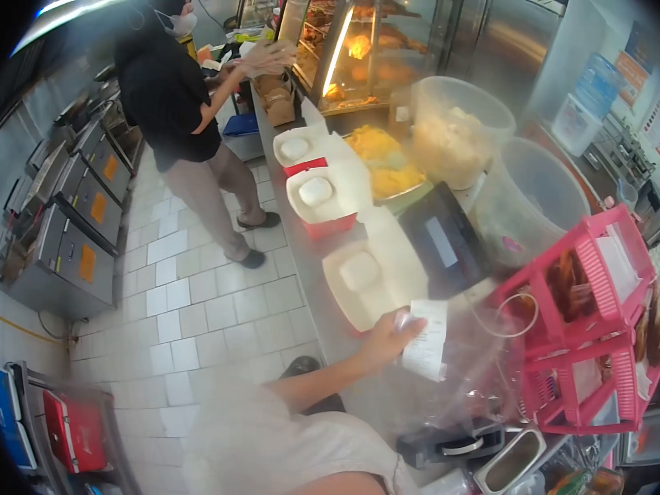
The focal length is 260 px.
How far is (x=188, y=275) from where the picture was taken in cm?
144.8

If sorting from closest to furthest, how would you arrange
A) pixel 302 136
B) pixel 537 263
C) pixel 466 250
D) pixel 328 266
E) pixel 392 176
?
pixel 537 263
pixel 466 250
pixel 328 266
pixel 392 176
pixel 302 136

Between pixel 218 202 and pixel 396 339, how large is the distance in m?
0.914

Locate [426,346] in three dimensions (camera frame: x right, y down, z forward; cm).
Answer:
(13.6, 14.0, 32.4)

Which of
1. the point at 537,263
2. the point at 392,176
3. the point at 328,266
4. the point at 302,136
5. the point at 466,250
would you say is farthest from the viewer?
the point at 302,136

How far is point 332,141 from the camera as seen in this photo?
60.6cm

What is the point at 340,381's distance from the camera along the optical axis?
337 millimetres

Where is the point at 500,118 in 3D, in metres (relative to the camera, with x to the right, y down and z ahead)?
(0.519, -0.407, 0.581)

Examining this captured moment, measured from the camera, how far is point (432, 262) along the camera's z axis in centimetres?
54.9

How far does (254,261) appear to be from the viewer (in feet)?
4.786

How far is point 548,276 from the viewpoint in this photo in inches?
15.04

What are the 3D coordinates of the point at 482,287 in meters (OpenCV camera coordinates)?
(0.371, 0.096, 0.535)

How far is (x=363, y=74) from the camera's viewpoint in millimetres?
687

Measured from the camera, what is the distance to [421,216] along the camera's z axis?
0.583m

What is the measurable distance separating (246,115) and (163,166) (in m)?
1.495

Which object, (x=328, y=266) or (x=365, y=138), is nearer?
(x=328, y=266)

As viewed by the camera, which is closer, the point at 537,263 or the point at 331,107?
the point at 537,263

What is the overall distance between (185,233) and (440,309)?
1819mm

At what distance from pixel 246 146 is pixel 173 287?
4.135 feet

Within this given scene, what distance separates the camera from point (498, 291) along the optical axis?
1.553ft

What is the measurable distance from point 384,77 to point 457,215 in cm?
50.6

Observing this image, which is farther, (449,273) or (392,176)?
(392,176)

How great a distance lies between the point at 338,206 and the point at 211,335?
1.087 metres
